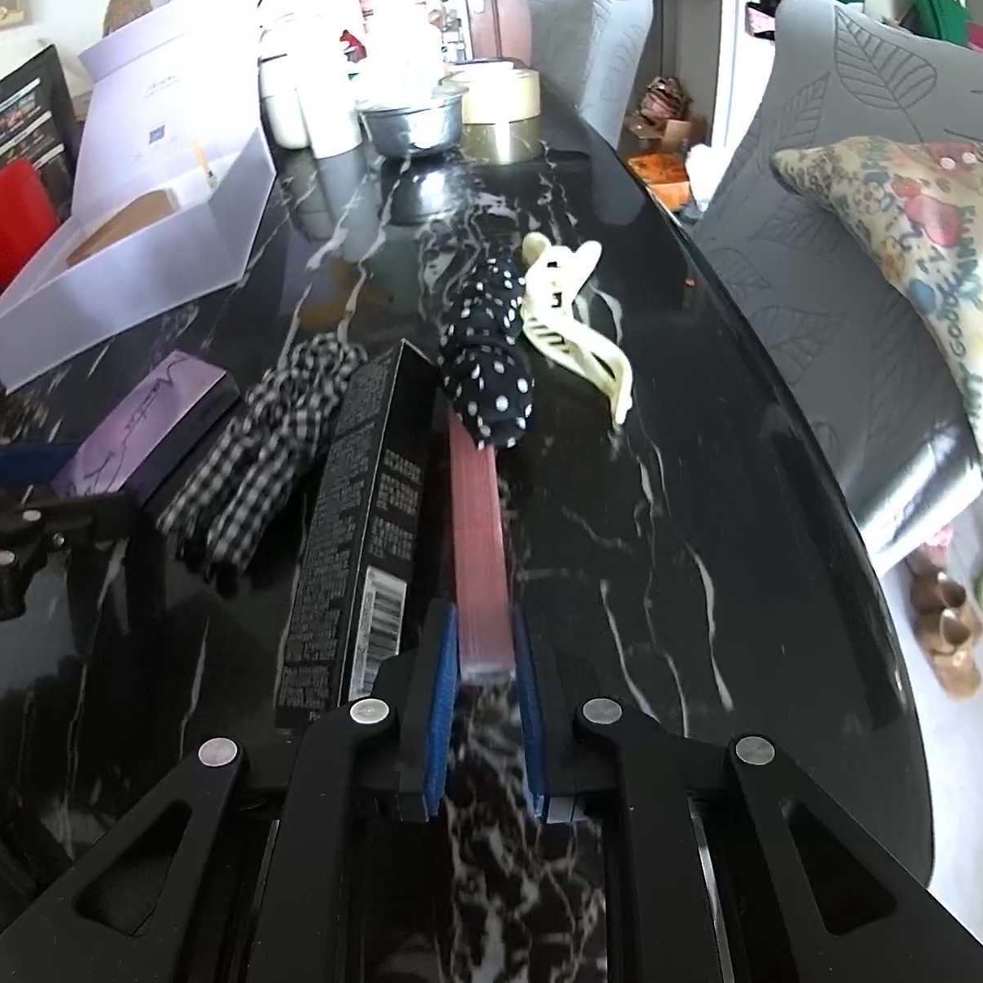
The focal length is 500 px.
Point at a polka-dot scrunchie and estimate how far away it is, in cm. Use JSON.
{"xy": [491, 365], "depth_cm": 14.8}
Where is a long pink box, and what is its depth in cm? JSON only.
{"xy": [476, 518], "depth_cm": 13.2}
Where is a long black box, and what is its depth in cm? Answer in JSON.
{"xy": [365, 530], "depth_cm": 11.7}
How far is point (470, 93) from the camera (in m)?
0.382
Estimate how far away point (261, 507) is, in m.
0.140
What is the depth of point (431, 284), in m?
0.228
